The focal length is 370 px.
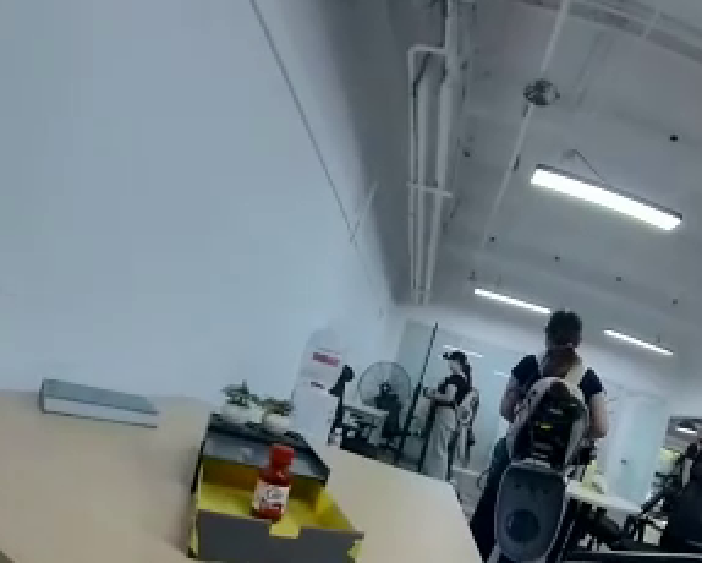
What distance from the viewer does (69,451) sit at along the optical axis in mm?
458

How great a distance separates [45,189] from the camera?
2.399 feet

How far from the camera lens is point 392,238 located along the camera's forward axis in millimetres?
4888

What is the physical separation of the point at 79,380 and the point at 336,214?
215.3 cm

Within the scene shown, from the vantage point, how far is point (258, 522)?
1.057 feet

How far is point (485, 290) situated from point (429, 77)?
3551 mm

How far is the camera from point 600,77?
260.7 centimetres

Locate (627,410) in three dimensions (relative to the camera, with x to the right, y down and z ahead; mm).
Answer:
(3937, 1594, 4236)

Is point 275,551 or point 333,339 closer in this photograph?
point 275,551

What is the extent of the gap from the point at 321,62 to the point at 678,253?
15.271 ft

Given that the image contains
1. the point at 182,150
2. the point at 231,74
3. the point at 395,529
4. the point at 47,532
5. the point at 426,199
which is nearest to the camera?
the point at 47,532

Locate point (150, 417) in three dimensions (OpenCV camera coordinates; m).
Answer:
(-0.461, 0.284, 0.741)

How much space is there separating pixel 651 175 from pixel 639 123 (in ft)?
2.214

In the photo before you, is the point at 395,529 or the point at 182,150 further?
the point at 182,150

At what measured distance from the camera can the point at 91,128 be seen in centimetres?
82.3

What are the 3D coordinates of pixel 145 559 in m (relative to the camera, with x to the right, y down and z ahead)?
(-0.208, 0.254, 0.265)

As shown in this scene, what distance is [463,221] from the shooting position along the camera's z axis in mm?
5446

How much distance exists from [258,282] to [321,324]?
1220 mm

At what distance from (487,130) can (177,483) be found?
4.097 meters

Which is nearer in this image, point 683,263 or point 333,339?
point 333,339

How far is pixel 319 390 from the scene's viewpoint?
2.690 m

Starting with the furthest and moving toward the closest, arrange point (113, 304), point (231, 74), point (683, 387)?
1. point (683, 387)
2. point (231, 74)
3. point (113, 304)

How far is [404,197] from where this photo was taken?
16.015ft
